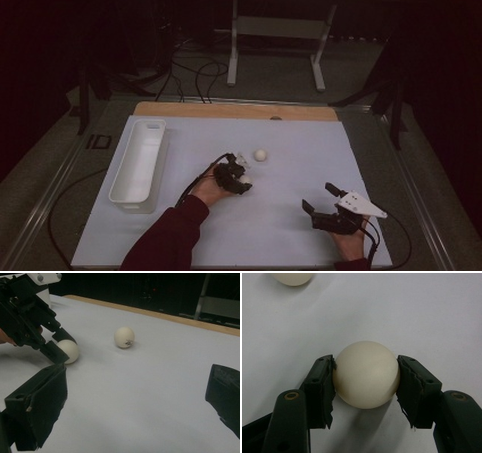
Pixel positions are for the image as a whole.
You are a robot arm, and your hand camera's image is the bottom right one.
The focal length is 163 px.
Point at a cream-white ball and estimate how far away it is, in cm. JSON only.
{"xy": [366, 374], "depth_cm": 7.2}
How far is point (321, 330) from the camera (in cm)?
13.0
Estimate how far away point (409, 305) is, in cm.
14.0
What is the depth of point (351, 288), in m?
0.144
